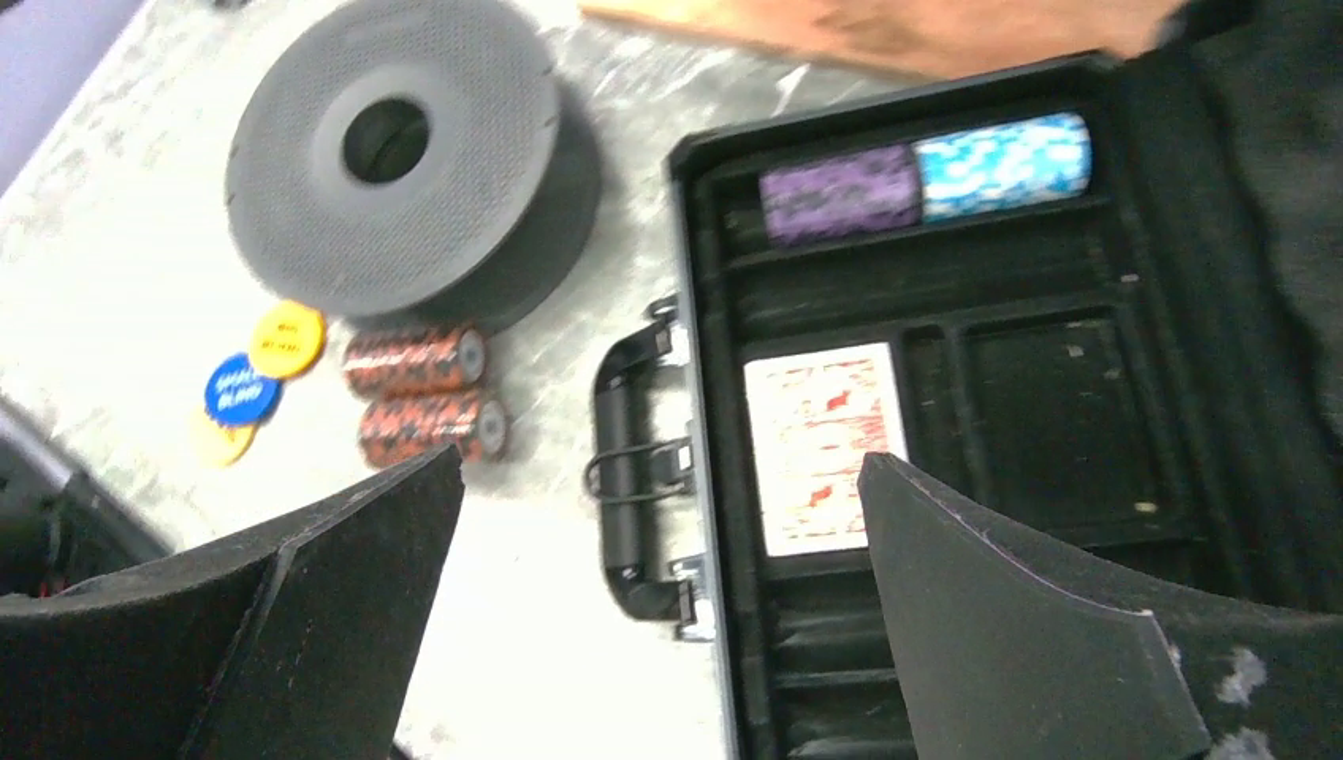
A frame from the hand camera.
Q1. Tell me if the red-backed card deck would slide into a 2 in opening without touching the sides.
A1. No

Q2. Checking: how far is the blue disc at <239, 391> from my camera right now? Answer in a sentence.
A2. The blue disc at <239, 391> lies at roughly 16.5 in from the camera.

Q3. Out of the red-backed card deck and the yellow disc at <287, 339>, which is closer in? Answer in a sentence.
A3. Measured from the camera, the closer of the red-backed card deck and the yellow disc at <287, 339> is the red-backed card deck.

